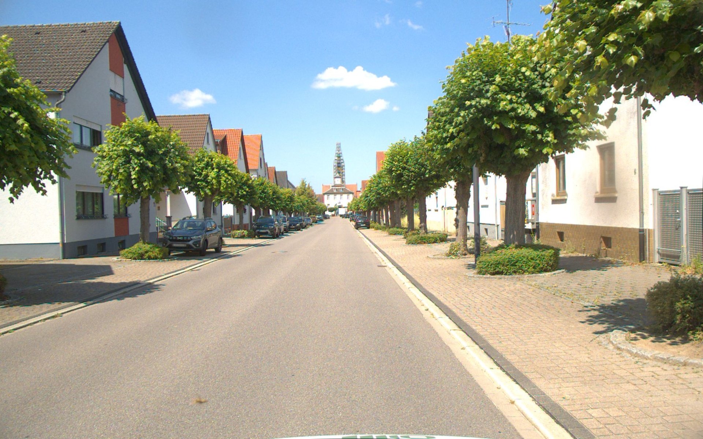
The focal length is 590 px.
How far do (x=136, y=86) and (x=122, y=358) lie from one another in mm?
27806

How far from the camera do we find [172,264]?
20141 millimetres

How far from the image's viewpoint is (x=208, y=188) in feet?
105

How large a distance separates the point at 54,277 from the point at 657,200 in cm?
1507

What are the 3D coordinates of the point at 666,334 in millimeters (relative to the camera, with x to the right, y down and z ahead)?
(3561, 1305, 6812)

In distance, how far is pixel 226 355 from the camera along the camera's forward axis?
6493mm

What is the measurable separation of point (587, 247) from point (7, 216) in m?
20.9

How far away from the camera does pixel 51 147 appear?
39.9 ft

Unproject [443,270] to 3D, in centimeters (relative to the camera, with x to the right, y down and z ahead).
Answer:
(226, 137, 1544)

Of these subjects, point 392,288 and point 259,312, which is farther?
point 392,288

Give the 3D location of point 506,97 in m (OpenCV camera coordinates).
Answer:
(3.03, -2.29, 12.01)

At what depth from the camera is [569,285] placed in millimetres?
11236

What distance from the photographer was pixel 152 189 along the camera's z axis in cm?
2250

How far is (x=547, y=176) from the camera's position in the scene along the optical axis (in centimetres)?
2114

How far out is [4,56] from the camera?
11.2m

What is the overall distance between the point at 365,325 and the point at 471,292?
361 centimetres

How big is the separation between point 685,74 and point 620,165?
1014cm

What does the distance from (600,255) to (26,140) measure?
46.4 ft

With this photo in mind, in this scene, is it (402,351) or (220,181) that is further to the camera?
(220,181)

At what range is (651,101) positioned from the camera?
7.29m

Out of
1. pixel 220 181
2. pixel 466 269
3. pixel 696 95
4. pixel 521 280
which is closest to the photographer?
pixel 696 95

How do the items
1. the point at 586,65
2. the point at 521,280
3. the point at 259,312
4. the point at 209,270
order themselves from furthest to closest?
the point at 209,270
the point at 521,280
the point at 259,312
the point at 586,65

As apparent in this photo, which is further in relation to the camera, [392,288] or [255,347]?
[392,288]
